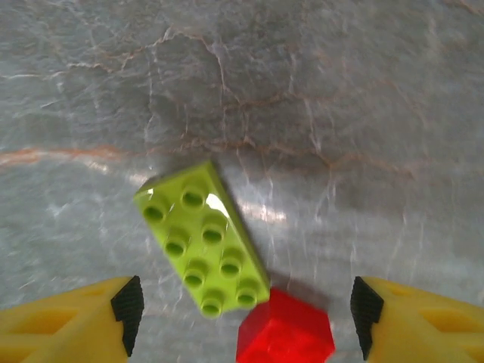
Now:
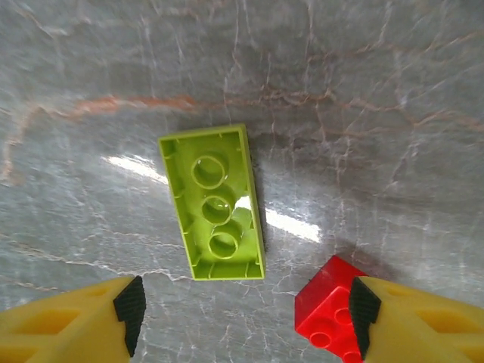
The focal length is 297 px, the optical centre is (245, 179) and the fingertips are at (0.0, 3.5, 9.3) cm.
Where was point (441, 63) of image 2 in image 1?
[348, 110]
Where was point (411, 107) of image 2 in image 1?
[325, 150]
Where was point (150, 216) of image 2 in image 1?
[87, 261]
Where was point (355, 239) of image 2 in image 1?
[288, 272]
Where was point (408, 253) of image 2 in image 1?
[339, 282]
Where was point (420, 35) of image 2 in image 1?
[325, 85]
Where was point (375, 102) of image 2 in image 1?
[292, 146]
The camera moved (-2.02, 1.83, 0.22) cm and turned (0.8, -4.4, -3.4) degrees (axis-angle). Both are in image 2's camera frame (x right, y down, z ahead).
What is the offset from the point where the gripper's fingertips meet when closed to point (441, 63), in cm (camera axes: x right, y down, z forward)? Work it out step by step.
Same point in image 1: (348, 110)
Lens distortion: small
Corrected for the turn = (348, 110) rotated by (-0.8, 4.4, 3.4) degrees = (378, 119)
Parallax in x = 378 - 441 = -63 px
Pixels from centre = 378 - 245 = 133 px
Depth = (focal length × move right - pixels from centre × move ahead) / parallax = (297 × (-2.02) - 133 × 0.22) / (-63) = (-599.94 - 29.26) / (-63) = -629.2 / (-63) = 10.0 cm
Right of the camera = (x - centre x) × depth / focal length = (441 - 245) × 10.0 / 297 = 6.6 cm
Down from the camera = (y - centre y) × depth / focal length = (63 - 179) × 10.0 / 297 = -3.9 cm
Offset = (right, down, depth) - fingertips = (6.6, -3.9, 10.0) - (0.0, 3.5, 9.3) = (6.6, -7.4, 0.7) cm
Between the fingers? no
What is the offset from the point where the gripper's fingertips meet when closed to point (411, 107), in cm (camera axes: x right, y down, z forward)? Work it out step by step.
Same point in image 1: (325, 150)
Lens distortion: small
Corrected for the turn = (325, 150) rotated by (-0.8, 4.4, 3.4) degrees = (351, 159)
Parallax in x = 351 - 411 = -60 px
Pixels from centre = 351 - 245 = 106 px
Depth = (focal length × move right - pixels from centre × move ahead) / parallax = (297 × (-2.02) - 106 × 0.22) / (-60) = (-599.94 - 23.32) / (-60) = -623.26 / (-60) = 10.4 cm
Right of the camera = (x - centre x) × depth / focal length = (411 - 245) × 10.4 / 297 = 5.8 cm
Down from the camera = (y - centre y) × depth / focal length = (107 - 179) × 10.4 / 297 = -2.5 cm
Offset = (right, down, depth) - fingertips = (5.8, -2.5, 10.4) - (0.0, 3.5, 9.3) = (5.8, -6.0, 1.1) cm
Between the fingers? no
